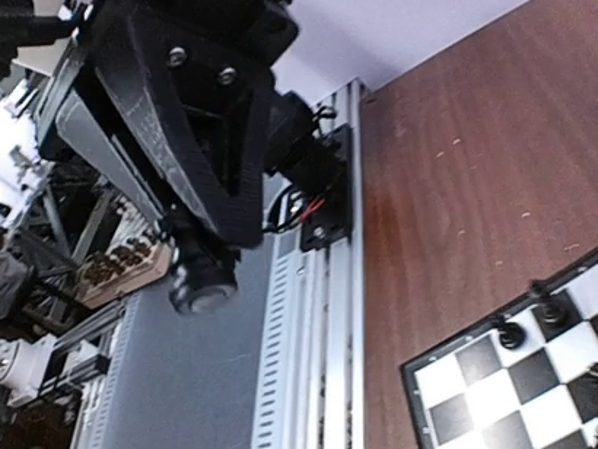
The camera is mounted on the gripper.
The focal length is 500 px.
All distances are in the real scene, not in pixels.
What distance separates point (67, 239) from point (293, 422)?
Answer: 361.4 cm
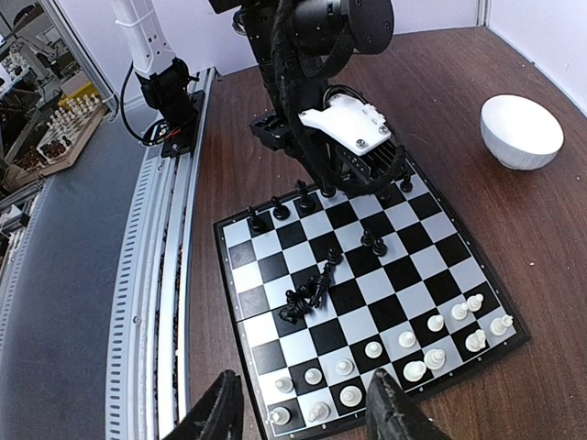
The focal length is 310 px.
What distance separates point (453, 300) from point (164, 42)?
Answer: 54.0 cm
